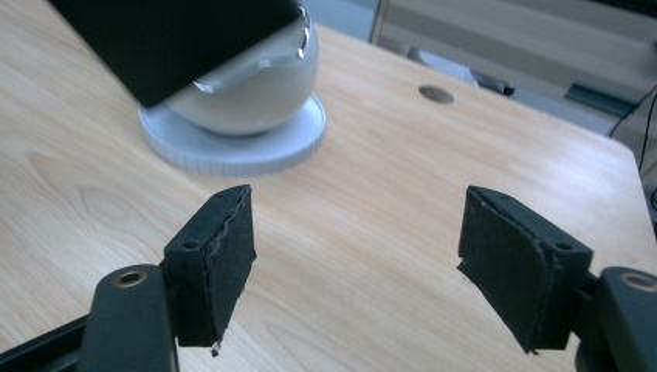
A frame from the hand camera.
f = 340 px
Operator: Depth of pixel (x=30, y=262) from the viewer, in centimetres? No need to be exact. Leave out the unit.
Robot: 19
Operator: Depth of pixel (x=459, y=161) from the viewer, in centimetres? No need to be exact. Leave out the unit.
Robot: 34
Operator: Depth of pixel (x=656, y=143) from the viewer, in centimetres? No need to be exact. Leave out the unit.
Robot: 113
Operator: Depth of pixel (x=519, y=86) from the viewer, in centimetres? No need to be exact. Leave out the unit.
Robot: 126
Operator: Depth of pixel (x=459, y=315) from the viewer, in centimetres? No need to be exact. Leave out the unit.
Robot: 21
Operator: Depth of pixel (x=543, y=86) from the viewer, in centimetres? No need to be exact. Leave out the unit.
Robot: 123
